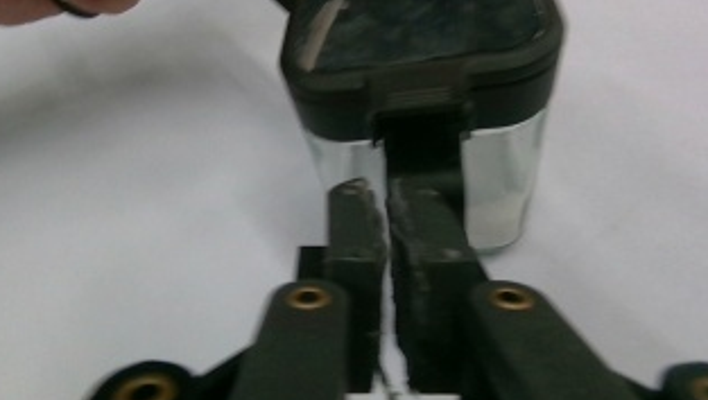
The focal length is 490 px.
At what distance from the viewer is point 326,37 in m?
0.133

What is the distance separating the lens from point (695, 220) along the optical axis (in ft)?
0.581

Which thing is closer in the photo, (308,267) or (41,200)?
(308,267)

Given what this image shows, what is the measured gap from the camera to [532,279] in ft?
0.576

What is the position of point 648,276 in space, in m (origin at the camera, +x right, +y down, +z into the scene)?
(0.099, 0.026, 0.168)

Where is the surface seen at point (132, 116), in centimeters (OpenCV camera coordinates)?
(-12.9, -4.9, 28.0)

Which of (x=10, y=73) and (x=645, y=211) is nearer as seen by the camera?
(x=645, y=211)

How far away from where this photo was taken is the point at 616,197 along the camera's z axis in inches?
7.42

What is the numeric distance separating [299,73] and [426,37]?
34 mm

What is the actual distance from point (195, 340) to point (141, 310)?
0.030m

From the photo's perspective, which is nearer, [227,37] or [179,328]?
[179,328]

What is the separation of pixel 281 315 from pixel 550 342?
0.034m

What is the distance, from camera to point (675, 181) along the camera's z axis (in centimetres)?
18.8

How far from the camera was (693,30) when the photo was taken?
0.235 metres

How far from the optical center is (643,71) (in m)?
0.225

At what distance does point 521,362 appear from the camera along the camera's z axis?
5.7cm

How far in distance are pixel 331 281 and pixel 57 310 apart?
183mm

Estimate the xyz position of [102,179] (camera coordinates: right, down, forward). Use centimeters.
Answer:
(-13.1, -1.1, 25.2)

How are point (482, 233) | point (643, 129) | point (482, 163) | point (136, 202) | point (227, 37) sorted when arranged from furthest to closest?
1. point (227, 37)
2. point (136, 202)
3. point (643, 129)
4. point (482, 233)
5. point (482, 163)

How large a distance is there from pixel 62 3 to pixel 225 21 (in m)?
0.115

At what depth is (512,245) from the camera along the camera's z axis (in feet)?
0.597

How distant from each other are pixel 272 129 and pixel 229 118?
0.029 metres

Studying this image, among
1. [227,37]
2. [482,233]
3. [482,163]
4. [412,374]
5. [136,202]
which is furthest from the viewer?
[227,37]
